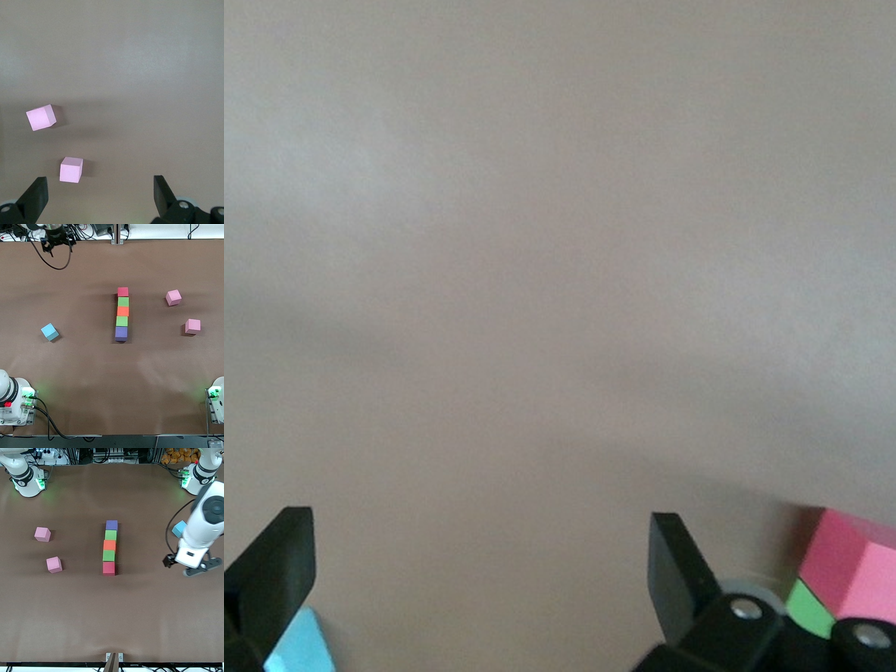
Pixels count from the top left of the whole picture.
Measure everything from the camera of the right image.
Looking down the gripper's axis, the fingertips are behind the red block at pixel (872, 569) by 7.9 inches.
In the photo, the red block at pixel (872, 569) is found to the right of the gripper.
